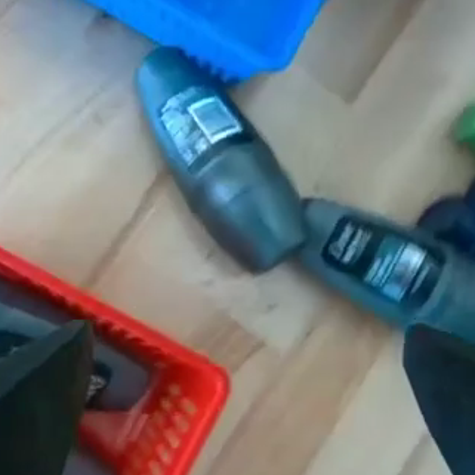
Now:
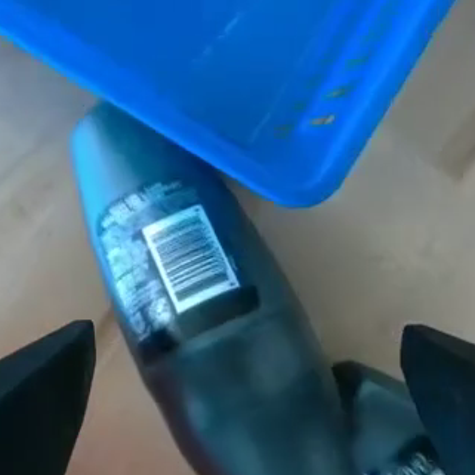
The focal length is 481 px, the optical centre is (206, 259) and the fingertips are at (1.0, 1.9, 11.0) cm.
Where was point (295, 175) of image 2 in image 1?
[265, 48]
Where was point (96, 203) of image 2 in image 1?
[155, 102]
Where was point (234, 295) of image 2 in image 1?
[238, 134]
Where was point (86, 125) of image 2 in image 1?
[145, 63]
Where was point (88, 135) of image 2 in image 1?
[146, 68]
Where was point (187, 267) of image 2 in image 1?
[214, 122]
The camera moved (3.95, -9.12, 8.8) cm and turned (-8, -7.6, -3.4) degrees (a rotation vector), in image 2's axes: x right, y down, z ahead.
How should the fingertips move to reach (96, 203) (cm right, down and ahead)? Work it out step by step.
Same point in image 1: (155, 102)
Lens distortion: small
With the camera's turn undone = (155, 102) rotated by (8, 7.6, 3.4) degrees = (230, 23)
Parallax in y = 23 − 203 = -180 px
Pixels from centre = 23 − 259 = -236 px
Depth = (focal length × move down − pixels from centre × move ahead) ÷ parallax = (481 × (-9.12) − (-236) × 8.8) ÷ (-180) = (-4386.72 − (-2076.8)) ÷ (-180) = -2309.92 ÷ (-180) = 12.8 cm
Right of the camera = (x − centre x) × depth ÷ focal length = (96 − 206) × 12.8 ÷ 481 = -2.9 cm
Down from the camera = (y − centre y) × depth ÷ focal length = (203 − 259) × 12.8 ÷ 481 = -1.5 cm
Offset = (right, down, depth) − fingertips = (-2.9, -1.5, 12.8) − (1.0, 1.9, 11.0) = (-3.9, -3.4, 1.8) cm
If I closed now, would that point be between the fingertips? no
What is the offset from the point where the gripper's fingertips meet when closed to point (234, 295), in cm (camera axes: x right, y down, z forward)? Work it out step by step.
Same point in image 1: (238, 134)
Lens distortion: small
With the camera's turn undone = (238, 134) rotated by (8, 7.6, 3.4) degrees = (316, 60)
Parallax in y = 60 − 295 = -235 px
Pixels from centre = 60 − 259 = -199 px
Depth = (focal length × move down − pixels from centre × move ahead) ÷ parallax = (481 × (-9.12) − (-199) × 8.8) ÷ (-235) = (-4386.72 − (-1751.2)) ÷ (-235) = -2635.52 ÷ (-235) = 11.2 cm
Right of the camera = (x − centre x) × depth ÷ focal length = (234 − 206) × 11.2 ÷ 481 = 0.7 cm
Down from the camera = (y − centre y) × depth ÷ focal length = (295 − 259) × 11.2 ÷ 481 = 0.8 cm
Offset = (right, down, depth) − fingertips = (0.7, 0.8, 11.2) − (1.0, 1.9, 11.0) = (-0.3, -1.1, 0.2) cm
If I closed now, would that point be between the fingertips? maybe
